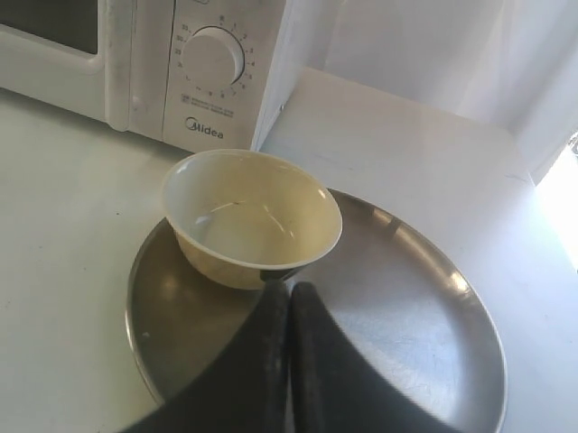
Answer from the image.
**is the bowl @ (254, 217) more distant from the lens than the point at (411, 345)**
Yes

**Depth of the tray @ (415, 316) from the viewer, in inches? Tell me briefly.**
The tray @ (415, 316) has a depth from the camera of 12.1 in.

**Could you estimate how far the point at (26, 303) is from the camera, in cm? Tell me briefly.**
The distance from the camera to the point at (26, 303) is 25.5 cm.

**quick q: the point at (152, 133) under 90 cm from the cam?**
Yes

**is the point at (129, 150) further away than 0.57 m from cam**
No

